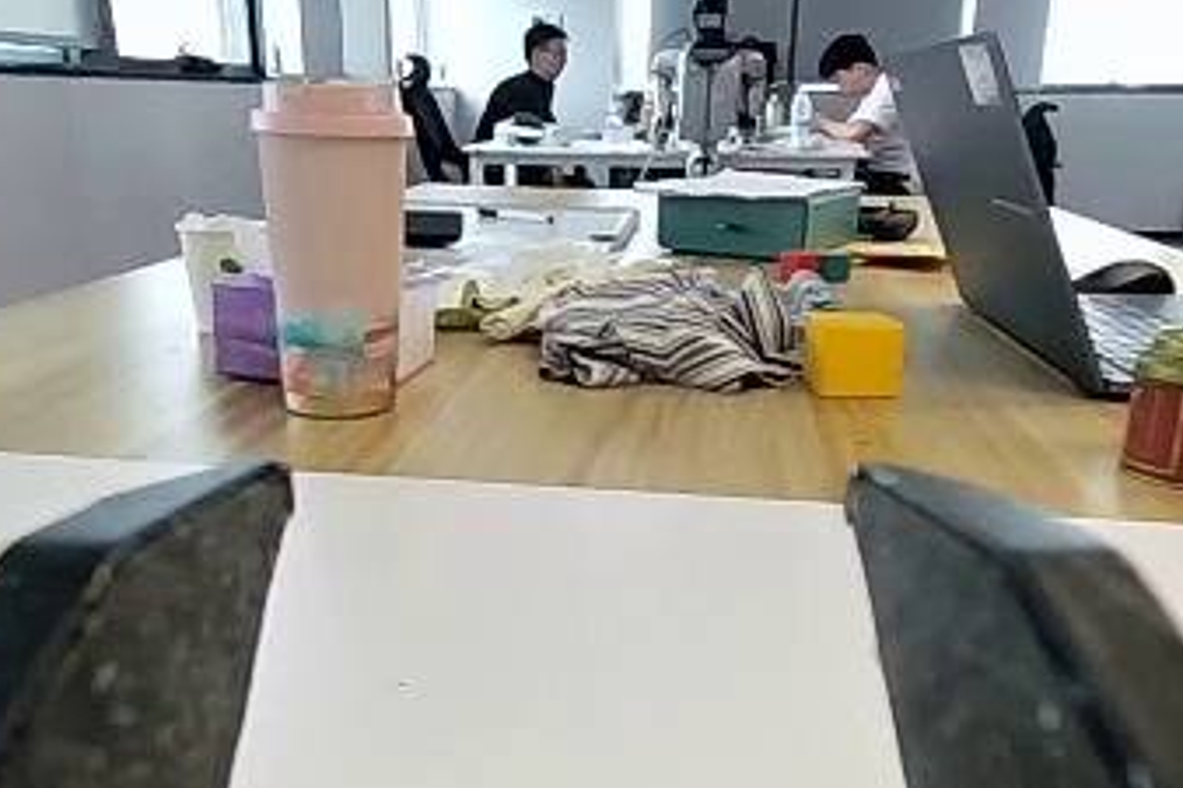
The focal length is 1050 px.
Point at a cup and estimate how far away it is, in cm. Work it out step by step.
Location: (337, 134)
Edge pixels: (271, 248), (400, 248)
Size in the image = 400 - 271 = 129 px
Physical size ≈ 6.6 cm
Distance = focal length · physical size / size in the image = 1050 · 6.6 / 129 = 53.7 cm
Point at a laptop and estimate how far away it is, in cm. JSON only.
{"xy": [1044, 316], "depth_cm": 65.4}
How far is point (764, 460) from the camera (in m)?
0.488
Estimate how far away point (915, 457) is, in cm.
49.4
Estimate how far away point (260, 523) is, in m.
0.092
